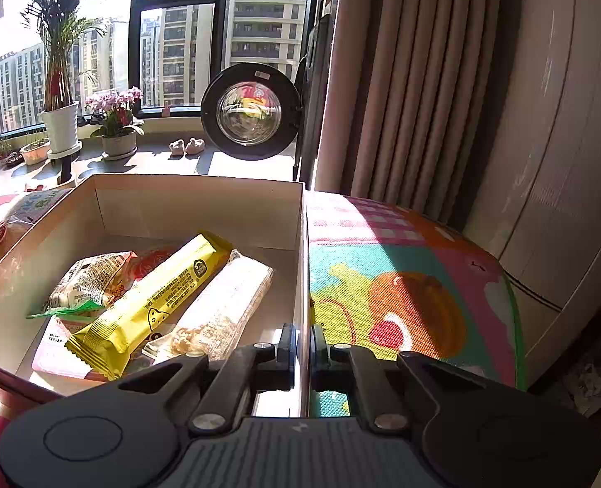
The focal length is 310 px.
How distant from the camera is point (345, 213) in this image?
13.59 inches

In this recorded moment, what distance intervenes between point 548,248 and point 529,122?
0.200m

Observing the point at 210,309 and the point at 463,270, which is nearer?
the point at 210,309

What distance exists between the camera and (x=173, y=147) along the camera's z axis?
6.129 feet

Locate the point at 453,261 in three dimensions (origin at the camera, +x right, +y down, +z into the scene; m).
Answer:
(0.160, 0.017, 0.296)

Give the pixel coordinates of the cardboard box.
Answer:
(305, 268)

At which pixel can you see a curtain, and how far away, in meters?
(400, 102), 0.468 meters

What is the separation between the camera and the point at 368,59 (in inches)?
17.52

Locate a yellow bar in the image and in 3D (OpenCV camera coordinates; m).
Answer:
(151, 305), at (-0.083, 0.034, 0.156)

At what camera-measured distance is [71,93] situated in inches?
66.14

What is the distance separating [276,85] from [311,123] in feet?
1.824

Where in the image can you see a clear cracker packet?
[226, 305]

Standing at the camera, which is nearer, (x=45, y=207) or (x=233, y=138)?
(x=45, y=207)

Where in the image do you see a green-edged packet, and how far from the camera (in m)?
[89, 285], 0.167 m

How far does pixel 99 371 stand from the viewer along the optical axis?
12.0 cm

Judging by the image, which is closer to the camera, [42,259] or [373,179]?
[42,259]

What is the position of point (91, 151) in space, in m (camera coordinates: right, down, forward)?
(-1.651, -0.753, 1.966)

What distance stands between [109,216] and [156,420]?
26.0cm

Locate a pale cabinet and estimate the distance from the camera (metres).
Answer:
(553, 165), 0.309 metres

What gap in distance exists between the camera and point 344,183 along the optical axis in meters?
0.579

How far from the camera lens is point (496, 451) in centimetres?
4.0

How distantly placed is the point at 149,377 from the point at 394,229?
0.999 feet

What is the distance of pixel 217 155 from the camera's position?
1.902 meters
